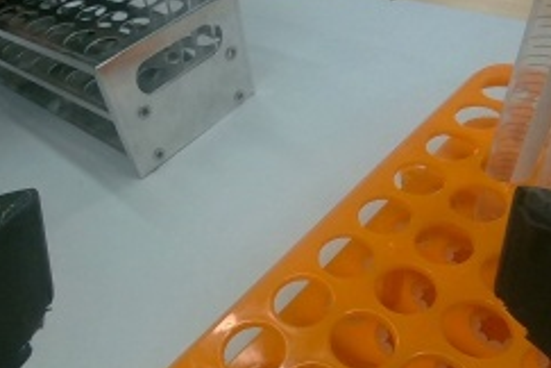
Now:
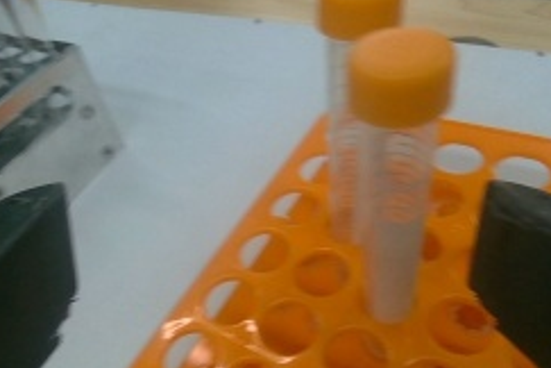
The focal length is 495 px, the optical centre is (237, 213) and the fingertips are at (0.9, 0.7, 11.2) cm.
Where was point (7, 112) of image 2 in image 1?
[167, 37]
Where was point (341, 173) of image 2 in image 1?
[518, 97]
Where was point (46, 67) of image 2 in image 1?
[205, 2]
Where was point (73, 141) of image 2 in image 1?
[214, 79]
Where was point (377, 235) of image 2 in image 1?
out of view
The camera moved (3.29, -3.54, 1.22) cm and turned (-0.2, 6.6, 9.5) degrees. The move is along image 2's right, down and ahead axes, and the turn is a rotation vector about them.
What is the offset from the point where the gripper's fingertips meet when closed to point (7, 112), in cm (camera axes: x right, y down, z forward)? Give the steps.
Same point in image 1: (167, 37)
Lens distortion: small
Corrected for the turn = (167, 37) rotated by (0.2, -6.6, -9.5) degrees = (78, 49)
Disparity in x = 78 − 7 = 71 px
Pixels from centre = 78 − 237 = -159 px
Depth = (focal length × move right − pixels from centre × move ahead) / disparity = (495 × 3.29 − (-159) × 1.22) / 71 = (1628.55 − (-193.98)) / 71 = 1822.53 / 71 = 25.7 cm
Right of the camera = (x − centre x) × depth / focal length = (7 − 237) × 25.7 / 495 = -11.9 cm
Down from the camera = (y − centre y) × depth / focal length = (112 − 213) × 25.7 / 495 = -5.2 cm
From the fingertips = (right, down, depth) − fingertips = (-11.9, -5.2, 25.7) − (0.9, 0.7, 11.2) = (-12.8, -5.9, 14.5) cm
Between the fingers? no
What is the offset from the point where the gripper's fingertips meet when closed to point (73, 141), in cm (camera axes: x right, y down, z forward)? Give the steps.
Same point in image 1: (214, 79)
Lens distortion: small
Corrected for the turn = (214, 79) rotated by (0.2, -6.6, -9.5) degrees = (134, 86)
Disparity in x = 134 − 73 = 61 px
Pixels from centre = 134 − 237 = -103 px
Depth = (focal length × move right − pixels from centre × move ahead) / disparity = (495 × 3.29 − (-103) × 1.22) / 61 = (1628.55 − (-125.66)) / 61 = 1754.21 / 61 = 28.8 cm
Right of the camera = (x − centre x) × depth / focal length = (73 − 237) × 28.8 / 495 = -9.5 cm
Down from the camera = (y − centre y) × depth / focal length = (141 − 213) × 28.8 / 495 = -4.2 cm
From the fingertips = (right, down, depth) − fingertips = (-9.5, -4.2, 28.8) − (0.9, 0.7, 11.2) = (-10.4, -4.9, 17.6) cm
Between the fingers? no
